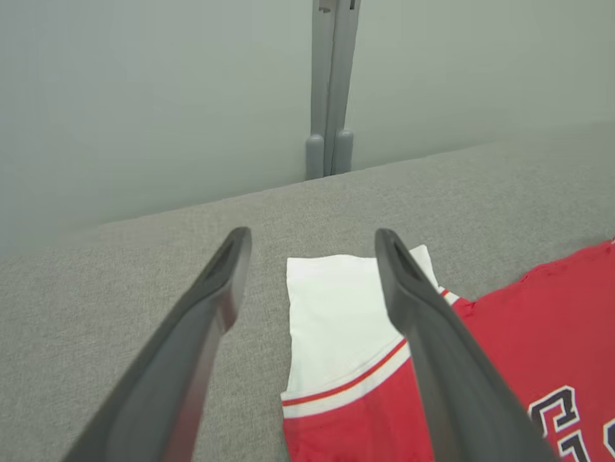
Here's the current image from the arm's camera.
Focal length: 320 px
ok so the spot at pixel [214, 143] and the spot at pixel [311, 45], which one is further away from the camera in this shot the spot at pixel [214, 143]
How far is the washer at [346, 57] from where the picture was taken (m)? washer not visible
Do you see a metal post anywhere? yes
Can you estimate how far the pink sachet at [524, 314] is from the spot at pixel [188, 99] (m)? not visible
From this vantage point, how far off is the spot at pixel [477, 106] (m)? 0.71 m
